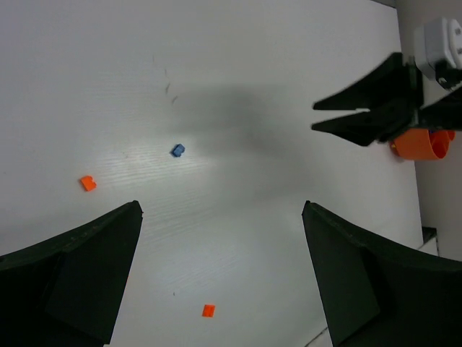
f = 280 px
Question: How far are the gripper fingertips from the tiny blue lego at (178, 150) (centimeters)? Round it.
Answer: 24 cm

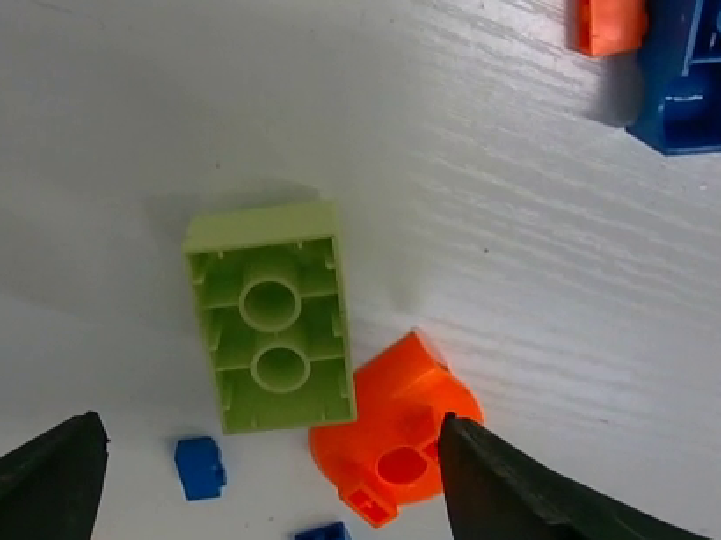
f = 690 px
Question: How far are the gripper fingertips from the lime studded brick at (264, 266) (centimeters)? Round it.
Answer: 4 cm

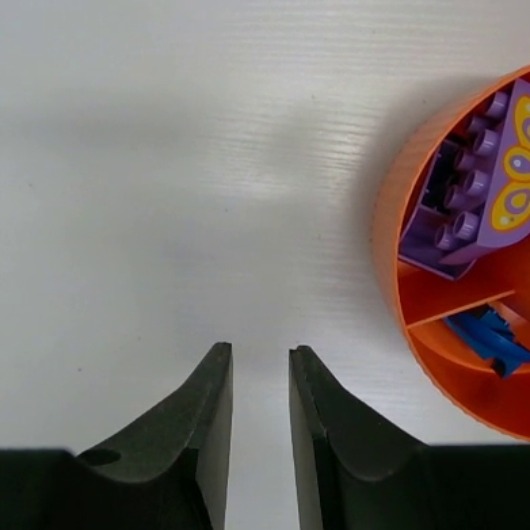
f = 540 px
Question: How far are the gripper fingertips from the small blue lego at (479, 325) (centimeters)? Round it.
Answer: 14 cm

